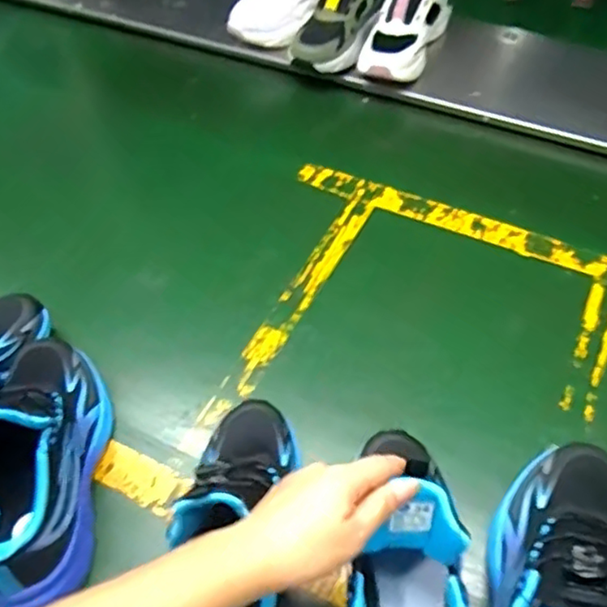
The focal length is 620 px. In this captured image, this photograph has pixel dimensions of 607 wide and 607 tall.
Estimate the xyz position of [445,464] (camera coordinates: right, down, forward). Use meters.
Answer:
(0.128, 0.145, 0.560)

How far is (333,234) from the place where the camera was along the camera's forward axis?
737 mm

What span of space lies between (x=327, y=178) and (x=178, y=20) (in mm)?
536

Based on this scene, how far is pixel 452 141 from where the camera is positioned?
2.904ft

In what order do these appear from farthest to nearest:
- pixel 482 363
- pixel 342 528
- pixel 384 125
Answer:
pixel 384 125 > pixel 482 363 > pixel 342 528

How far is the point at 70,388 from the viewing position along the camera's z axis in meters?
0.572

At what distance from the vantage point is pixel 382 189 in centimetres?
78.7

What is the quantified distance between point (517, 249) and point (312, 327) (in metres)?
0.264

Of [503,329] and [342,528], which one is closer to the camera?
[342,528]

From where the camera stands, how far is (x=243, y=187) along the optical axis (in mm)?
901

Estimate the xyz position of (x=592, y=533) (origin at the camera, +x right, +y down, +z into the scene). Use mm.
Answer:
(206, 164, 438)

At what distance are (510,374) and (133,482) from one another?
37.1 centimetres

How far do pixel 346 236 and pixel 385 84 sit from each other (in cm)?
29.9

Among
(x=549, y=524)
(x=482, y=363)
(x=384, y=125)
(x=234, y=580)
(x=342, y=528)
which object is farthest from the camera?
(x=384, y=125)

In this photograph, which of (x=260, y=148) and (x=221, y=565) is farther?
(x=260, y=148)

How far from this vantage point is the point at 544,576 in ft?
1.319

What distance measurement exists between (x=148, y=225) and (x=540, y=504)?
1.952 ft

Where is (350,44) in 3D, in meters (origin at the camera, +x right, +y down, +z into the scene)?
(0.071, -0.390, 0.907)

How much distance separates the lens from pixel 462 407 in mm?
595

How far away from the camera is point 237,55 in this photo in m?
0.926

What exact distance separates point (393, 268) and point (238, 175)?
0.319 m

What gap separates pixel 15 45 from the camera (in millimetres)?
1106

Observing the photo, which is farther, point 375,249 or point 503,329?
point 375,249
